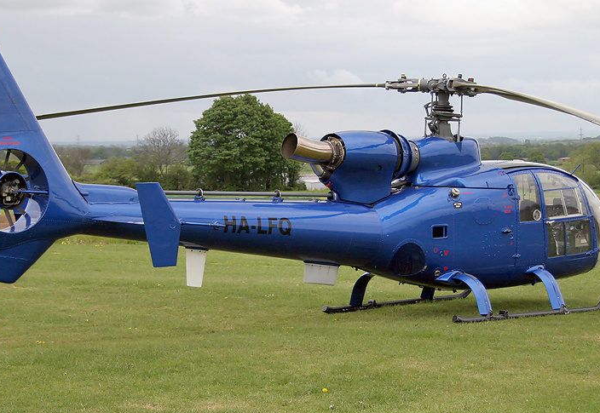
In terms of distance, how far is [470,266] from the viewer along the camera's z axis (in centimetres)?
1229

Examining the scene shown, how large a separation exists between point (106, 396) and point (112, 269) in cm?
1142

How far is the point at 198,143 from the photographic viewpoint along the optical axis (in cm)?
2198

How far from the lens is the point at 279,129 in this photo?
27.5m

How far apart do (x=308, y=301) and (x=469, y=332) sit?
433cm

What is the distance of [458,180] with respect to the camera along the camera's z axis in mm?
12388

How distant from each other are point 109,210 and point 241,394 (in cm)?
376

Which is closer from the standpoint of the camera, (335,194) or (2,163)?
(2,163)

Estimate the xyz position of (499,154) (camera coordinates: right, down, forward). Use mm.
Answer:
(4631, -1204, 16965)

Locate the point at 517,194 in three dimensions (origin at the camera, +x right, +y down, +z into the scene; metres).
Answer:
(3.75, -0.21, 12.60)

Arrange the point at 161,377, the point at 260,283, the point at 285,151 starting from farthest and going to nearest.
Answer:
the point at 260,283, the point at 285,151, the point at 161,377

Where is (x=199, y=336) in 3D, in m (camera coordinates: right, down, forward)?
(-1.52, 1.96, 11.05)

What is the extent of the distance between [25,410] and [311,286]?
9757mm

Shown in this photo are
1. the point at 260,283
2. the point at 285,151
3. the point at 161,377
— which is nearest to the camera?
the point at 161,377

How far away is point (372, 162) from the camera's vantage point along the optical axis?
39.1 feet

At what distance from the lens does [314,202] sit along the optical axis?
12.0 m

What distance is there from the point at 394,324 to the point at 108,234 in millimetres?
4630

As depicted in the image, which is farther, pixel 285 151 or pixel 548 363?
pixel 285 151

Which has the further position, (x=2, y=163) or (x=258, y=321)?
(x=258, y=321)

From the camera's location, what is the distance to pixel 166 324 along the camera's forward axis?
12.2 meters

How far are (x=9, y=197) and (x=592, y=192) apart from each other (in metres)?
10.0

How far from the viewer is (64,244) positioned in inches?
1019

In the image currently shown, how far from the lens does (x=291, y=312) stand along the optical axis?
43.8ft
